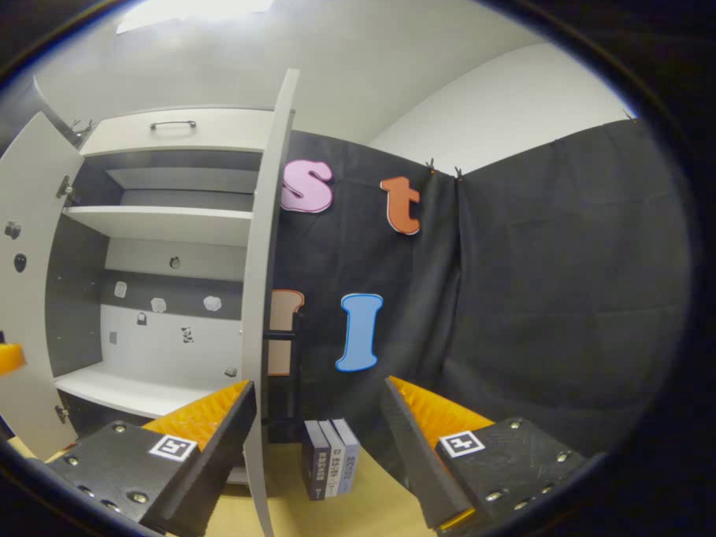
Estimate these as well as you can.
distance camera the surface at column 382, row 107 -> around 142.5 cm
Judging by depth only, is the surface at column 132, row 392 nearer to the viewer than the surface at column 457, row 113? -> yes
Quick one: depth of the surface at column 218, row 195? -> around 61.1 cm
Ranking the surface at column 209, row 216 and the surface at column 422, row 174 by distance from the camera, which comes out farther? -> the surface at column 422, row 174
